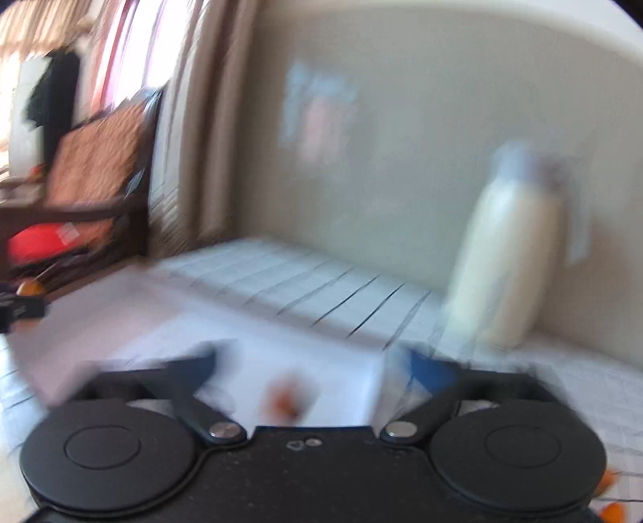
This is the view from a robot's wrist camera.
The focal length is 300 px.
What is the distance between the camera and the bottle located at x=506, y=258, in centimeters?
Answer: 31.8 centimeters
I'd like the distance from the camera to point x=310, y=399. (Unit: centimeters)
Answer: 24.3 centimeters
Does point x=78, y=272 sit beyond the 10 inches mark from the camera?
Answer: Yes
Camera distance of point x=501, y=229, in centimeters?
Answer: 32.0 centimeters
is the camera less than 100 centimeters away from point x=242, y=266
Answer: Yes
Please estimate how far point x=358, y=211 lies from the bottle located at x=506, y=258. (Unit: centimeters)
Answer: 30.3 centimeters
